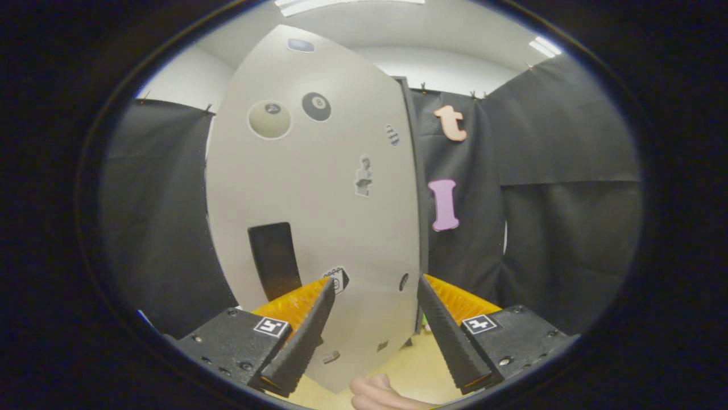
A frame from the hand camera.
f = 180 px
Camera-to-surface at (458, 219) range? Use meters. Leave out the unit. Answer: 0.949
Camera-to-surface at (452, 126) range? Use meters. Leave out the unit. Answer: 0.892
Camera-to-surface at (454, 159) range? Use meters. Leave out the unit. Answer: 0.911
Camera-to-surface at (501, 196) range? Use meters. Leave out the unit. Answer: 0.916
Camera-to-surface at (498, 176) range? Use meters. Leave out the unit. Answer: 0.912
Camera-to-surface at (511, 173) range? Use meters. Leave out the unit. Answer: 0.804
